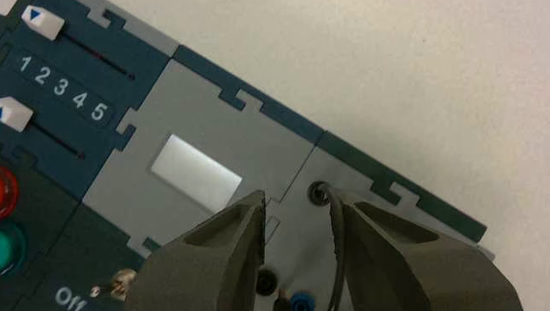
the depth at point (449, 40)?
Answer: Looks like 279 mm.
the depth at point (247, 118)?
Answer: Looks like 203 mm.
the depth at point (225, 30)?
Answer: Looks like 298 mm.
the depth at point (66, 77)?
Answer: Looks like 216 mm.
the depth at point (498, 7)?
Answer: Looks like 277 mm.
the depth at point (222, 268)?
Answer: Looks like 78 mm.
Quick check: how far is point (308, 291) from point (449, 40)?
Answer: Roughly 220 mm in a straight line.
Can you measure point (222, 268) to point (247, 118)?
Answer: Looks like 133 mm.
